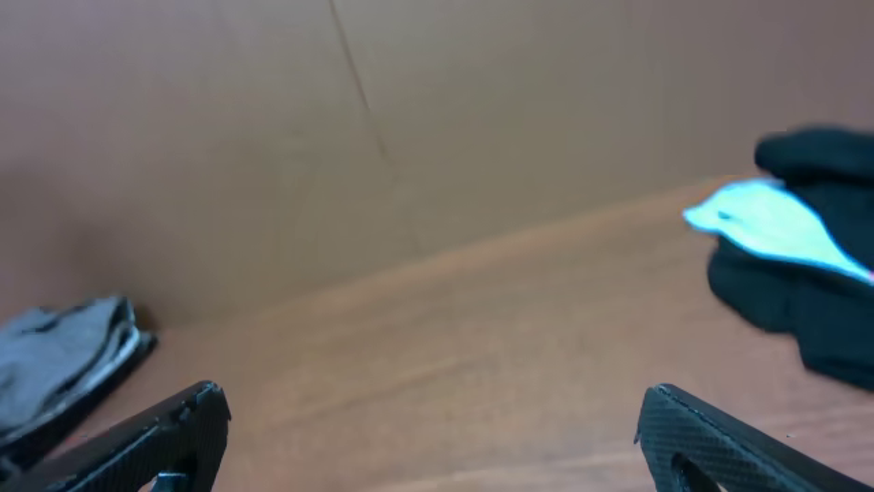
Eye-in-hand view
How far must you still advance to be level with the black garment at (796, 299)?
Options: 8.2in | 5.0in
8.2in

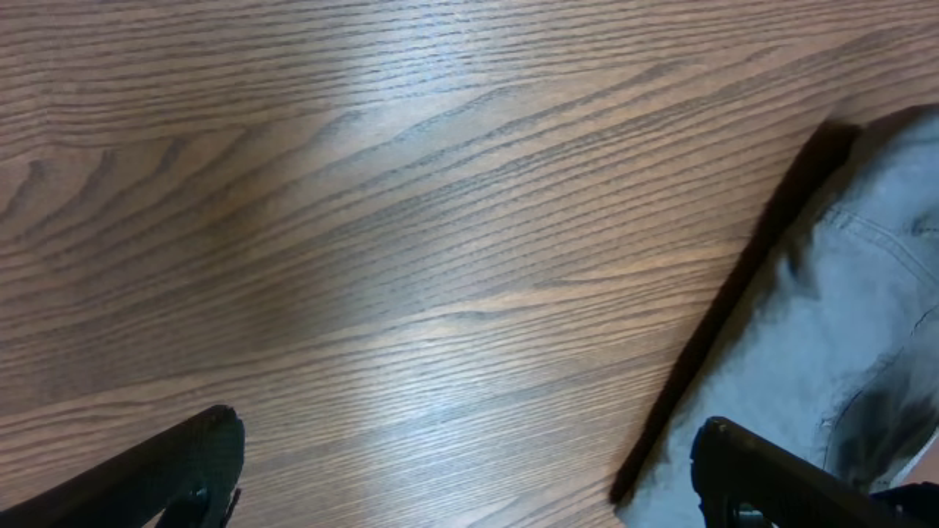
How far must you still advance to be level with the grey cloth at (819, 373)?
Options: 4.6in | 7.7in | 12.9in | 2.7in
7.7in

